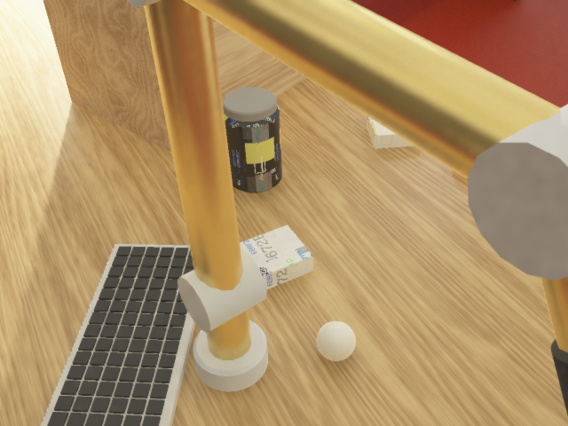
**Say the depth of the box at pixel (279, 256). In centimetres, please. Format: JSON**
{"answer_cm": 78.4}

**I need the actual distance from the ball at pixel (335, 341) to the box at pixel (279, 256), not the on-screen one. In centimetres, please. Format: JSON**
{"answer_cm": 15.7}

**From the viewpoint of this shot, is point (82, 52) under 60 centimetres away? Format: JSON**
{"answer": false}

**200 centimetres: is the keyboard at pixel (129, 343) farther than that from the camera? Format: JSON**
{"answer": false}

**How much more distant from the viewpoint is point (182, 250) than the ball at pixel (335, 341) in centimetres? Format: JSON**
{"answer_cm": 14.9}

**distance camera the jar at pixel (253, 138)
In centimetres, please. Format: JSON**
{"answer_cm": 86.3}

**Give me the range from the camera to point (90, 321). In centimetres, please. Format: JSON**
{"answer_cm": 72.6}

**Is the distance from the camera to point (94, 377) greater than the distance to point (270, 288)? Format: JSON**
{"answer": false}

